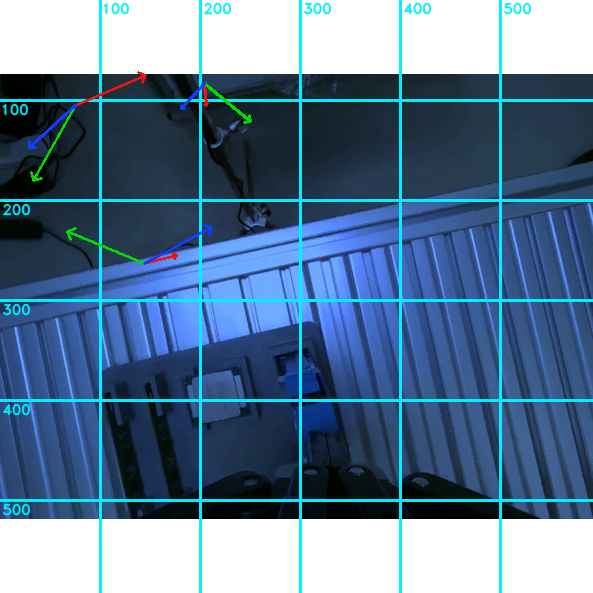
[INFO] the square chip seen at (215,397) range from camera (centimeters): 32.3
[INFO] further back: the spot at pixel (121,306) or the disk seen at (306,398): spot at pixel (121,306)
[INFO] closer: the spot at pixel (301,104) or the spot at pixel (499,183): spot at pixel (499,183)
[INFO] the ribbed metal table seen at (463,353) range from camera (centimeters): 34.4
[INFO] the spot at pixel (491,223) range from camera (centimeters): 35.1
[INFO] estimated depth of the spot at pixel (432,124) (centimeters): 121.9
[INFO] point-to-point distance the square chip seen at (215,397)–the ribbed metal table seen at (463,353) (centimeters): 23.4
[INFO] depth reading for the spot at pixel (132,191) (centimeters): 120.0
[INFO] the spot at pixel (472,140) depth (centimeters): 121.8
